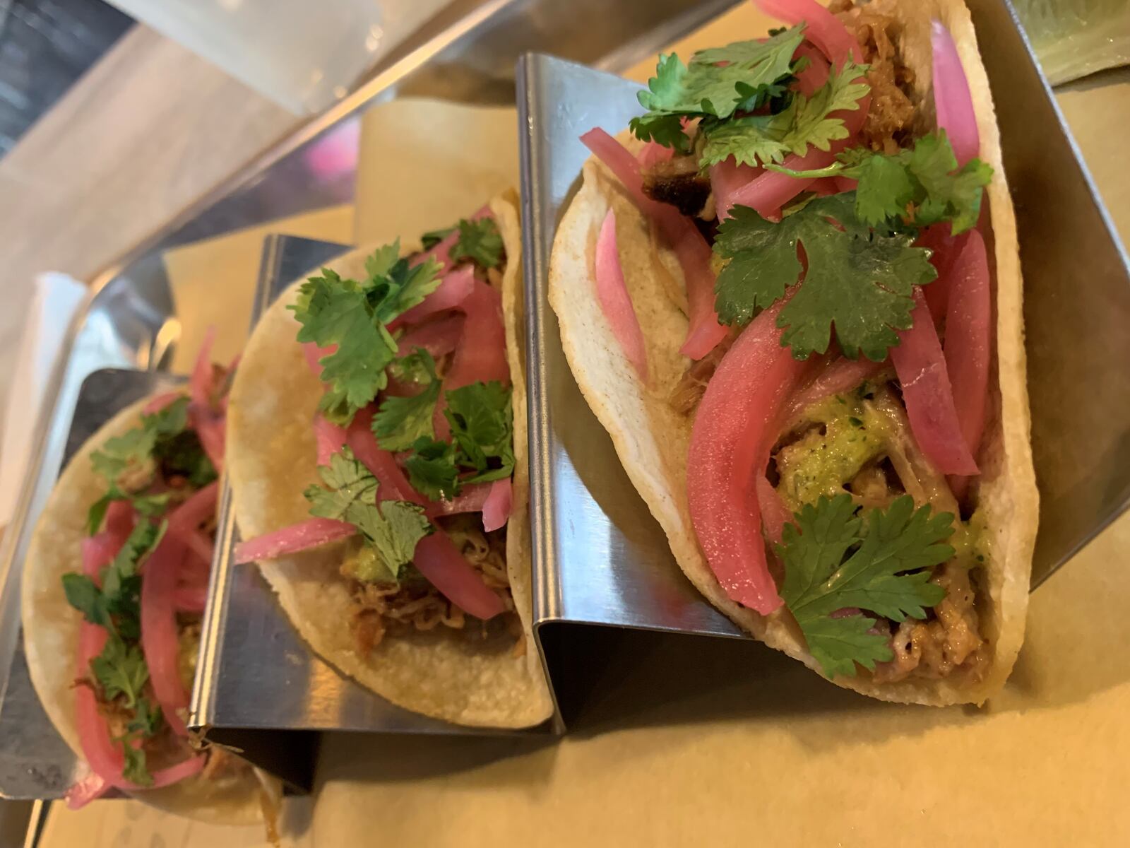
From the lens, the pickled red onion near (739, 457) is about 20.8 cm away.
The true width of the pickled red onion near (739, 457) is 1.5 cm.
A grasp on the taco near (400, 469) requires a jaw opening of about 6.9 cm.
